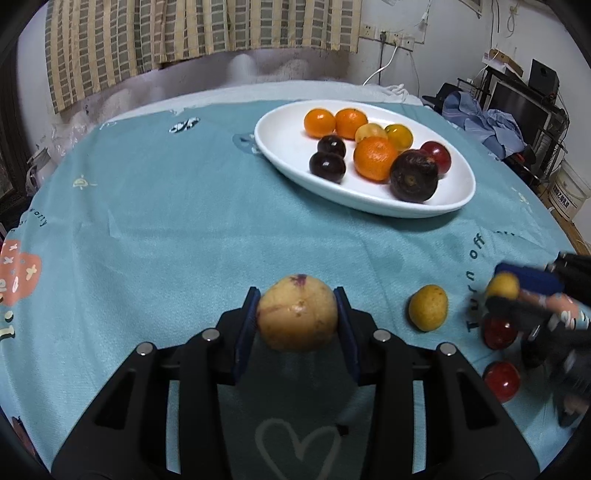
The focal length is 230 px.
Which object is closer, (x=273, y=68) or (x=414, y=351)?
(x=414, y=351)

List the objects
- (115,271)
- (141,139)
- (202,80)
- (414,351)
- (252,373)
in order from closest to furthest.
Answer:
(414,351), (252,373), (115,271), (141,139), (202,80)

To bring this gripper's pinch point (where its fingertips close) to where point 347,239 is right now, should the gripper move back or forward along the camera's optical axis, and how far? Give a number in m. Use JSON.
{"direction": "forward", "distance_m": 0.034}

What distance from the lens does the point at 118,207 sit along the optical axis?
177 mm

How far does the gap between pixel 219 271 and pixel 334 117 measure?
0.223 metres

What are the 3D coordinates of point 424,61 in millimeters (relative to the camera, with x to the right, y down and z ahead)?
(724, -976, 837)

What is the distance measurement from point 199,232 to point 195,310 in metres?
0.064

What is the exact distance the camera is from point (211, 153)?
0.237 metres

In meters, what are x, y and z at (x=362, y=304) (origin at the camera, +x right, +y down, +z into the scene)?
(0.041, 0.043, 0.130)

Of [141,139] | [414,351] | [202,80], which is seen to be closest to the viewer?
[414,351]

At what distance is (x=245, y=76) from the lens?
0.810m

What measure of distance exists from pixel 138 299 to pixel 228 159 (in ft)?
0.550

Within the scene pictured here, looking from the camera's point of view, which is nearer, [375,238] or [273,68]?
[375,238]

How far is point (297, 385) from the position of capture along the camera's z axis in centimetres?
9.9

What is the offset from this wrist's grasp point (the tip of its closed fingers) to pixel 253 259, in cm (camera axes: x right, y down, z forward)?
(-2.8, -1.8, 1.9)

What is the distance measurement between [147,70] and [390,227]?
96.4 cm

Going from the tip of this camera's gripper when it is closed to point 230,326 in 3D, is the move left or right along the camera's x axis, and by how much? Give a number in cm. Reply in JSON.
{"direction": "left", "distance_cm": 2.7}

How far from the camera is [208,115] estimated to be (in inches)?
12.96

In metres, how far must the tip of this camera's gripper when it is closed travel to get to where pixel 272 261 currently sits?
0.030

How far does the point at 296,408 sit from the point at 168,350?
6.8 centimetres

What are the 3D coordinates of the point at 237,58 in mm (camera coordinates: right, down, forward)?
(-250, -759, 733)

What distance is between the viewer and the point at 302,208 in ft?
0.601

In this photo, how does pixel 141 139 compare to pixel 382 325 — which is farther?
pixel 141 139

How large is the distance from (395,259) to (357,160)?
0.101 meters

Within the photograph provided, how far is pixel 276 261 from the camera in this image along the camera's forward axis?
0.150 metres

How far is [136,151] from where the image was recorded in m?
0.253

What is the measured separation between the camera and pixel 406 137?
23.5 centimetres
